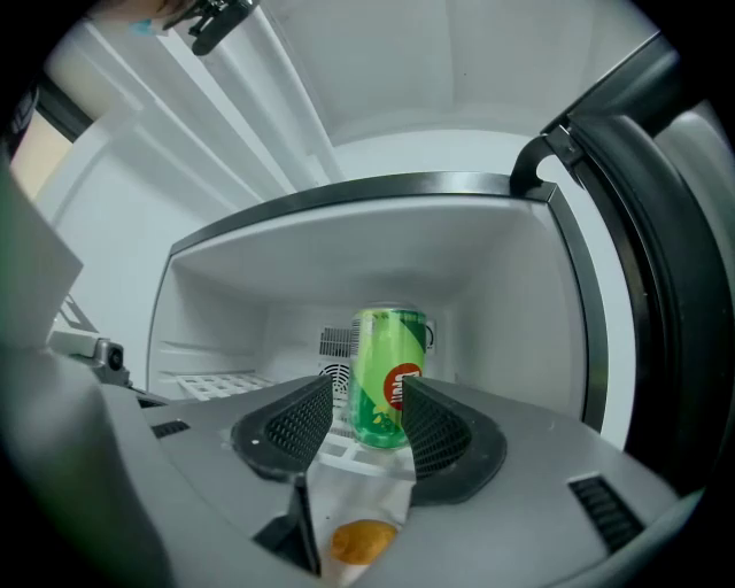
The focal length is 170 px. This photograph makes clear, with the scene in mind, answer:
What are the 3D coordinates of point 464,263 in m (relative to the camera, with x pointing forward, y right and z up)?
(0.124, 0.076, 0.023)

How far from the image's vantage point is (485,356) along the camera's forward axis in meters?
0.125

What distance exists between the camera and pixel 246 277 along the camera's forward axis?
188 mm

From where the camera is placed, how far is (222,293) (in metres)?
0.225

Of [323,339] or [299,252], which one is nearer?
[299,252]

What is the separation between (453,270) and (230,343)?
33.7cm

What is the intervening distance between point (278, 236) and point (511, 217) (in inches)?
5.68

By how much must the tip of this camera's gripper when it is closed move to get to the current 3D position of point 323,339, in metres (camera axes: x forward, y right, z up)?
(0.186, -0.071, -0.028)

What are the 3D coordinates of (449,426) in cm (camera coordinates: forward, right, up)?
(6.2, 3.7, -6.0)

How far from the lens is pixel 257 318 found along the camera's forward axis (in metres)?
0.302

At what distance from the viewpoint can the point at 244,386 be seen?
20.4 cm

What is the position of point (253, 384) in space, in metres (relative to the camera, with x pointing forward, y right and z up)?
(0.226, -0.180, -0.144)

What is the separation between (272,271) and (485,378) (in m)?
0.224

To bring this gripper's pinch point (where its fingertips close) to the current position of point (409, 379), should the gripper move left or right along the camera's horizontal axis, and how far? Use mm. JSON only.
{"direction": "right", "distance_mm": 34}

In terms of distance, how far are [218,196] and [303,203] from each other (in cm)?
106.1

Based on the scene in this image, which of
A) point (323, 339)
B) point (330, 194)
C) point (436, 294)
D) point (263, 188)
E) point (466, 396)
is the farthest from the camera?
point (263, 188)

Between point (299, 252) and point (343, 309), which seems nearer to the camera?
point (299, 252)

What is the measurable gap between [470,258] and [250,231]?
0.162 metres

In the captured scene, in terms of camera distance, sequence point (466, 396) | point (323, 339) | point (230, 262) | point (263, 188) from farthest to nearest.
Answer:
point (263, 188) → point (323, 339) → point (230, 262) → point (466, 396)

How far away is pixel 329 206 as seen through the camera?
0.094 m

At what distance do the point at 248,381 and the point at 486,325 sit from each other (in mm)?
327

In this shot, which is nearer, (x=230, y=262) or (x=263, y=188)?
(x=230, y=262)

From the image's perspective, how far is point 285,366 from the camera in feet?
0.961

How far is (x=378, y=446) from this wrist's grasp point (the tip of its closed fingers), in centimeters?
7.2

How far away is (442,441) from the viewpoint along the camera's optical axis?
65 mm

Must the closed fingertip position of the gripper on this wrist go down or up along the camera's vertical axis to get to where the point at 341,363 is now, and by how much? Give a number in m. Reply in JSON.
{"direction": "down", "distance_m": 0.062}

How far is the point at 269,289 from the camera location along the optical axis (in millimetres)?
232
